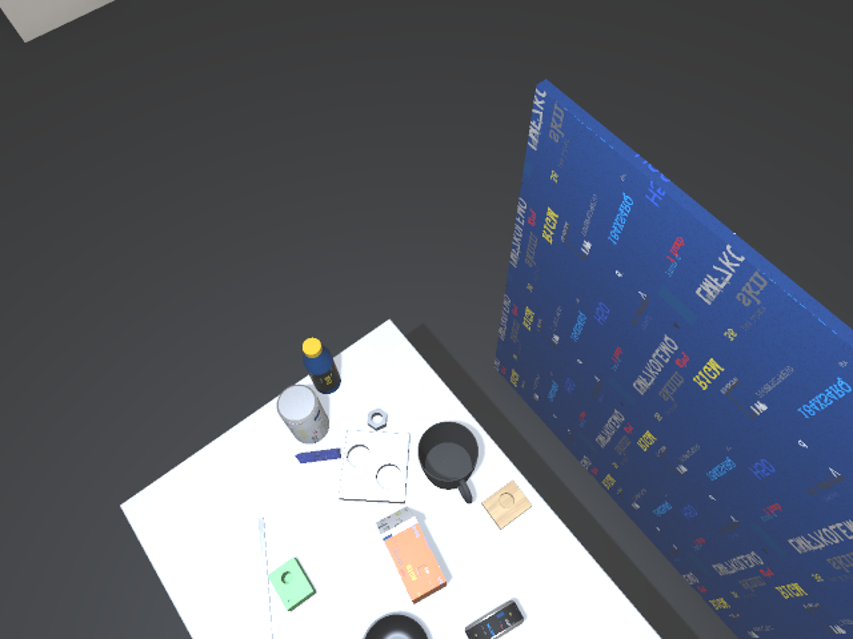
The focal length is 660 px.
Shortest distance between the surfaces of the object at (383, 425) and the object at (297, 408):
7 cm
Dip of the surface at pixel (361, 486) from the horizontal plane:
0°
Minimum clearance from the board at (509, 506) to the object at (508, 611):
11 cm
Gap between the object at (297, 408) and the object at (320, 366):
3 cm
